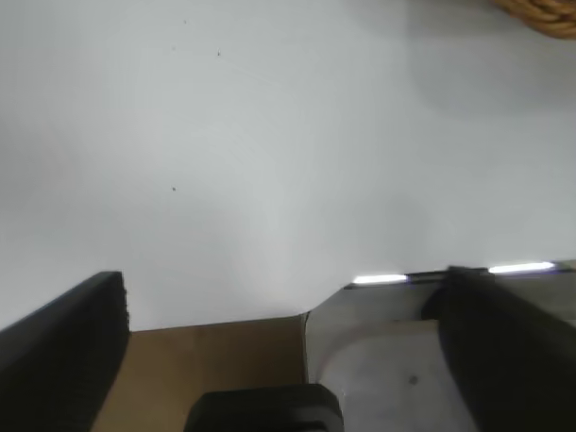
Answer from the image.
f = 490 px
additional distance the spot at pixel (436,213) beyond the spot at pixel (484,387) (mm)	242
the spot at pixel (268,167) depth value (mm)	333
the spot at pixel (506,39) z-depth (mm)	330
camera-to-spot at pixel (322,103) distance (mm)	329
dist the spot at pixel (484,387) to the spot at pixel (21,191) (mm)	315
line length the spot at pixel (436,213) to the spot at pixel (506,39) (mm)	127
